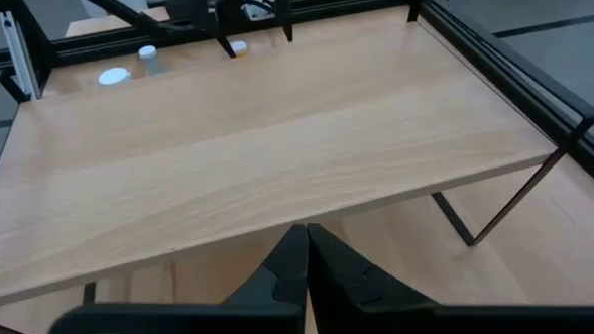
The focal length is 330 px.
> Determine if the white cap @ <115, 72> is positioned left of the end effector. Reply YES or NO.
YES.
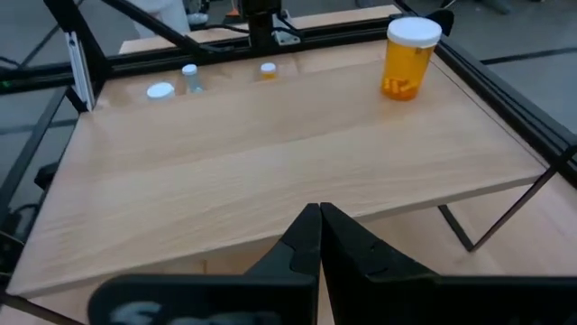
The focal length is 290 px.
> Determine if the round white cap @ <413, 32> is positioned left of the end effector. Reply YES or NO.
NO.
